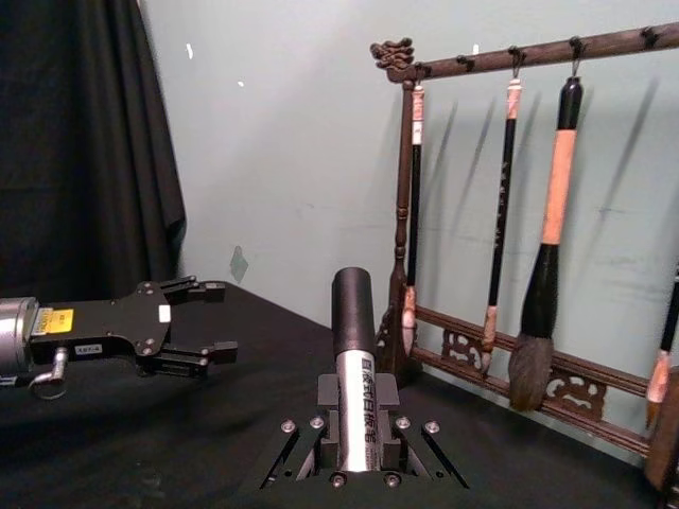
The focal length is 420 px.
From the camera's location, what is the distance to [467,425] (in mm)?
406

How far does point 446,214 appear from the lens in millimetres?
453

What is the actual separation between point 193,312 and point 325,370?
0.300 meters

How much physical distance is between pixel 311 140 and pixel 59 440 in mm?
453

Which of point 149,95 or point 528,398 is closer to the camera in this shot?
point 528,398

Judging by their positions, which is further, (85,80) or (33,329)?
(85,80)

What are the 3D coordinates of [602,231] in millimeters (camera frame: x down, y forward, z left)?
(-19, 344, -220)

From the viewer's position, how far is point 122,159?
0.888 meters

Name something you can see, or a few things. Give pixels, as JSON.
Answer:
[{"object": "water-based marker", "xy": [354, 383]}]

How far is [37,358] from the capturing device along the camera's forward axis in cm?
30.7

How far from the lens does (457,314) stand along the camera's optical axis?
0.465 m

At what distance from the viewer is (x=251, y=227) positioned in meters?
0.749

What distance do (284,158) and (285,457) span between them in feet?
1.848

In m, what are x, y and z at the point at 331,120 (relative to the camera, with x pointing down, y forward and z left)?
(-0.179, 0.556, 0.007)

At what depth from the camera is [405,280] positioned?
422mm

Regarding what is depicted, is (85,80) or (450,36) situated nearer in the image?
(450,36)

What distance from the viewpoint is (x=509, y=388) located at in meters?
0.341

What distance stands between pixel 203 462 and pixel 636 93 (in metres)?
0.459
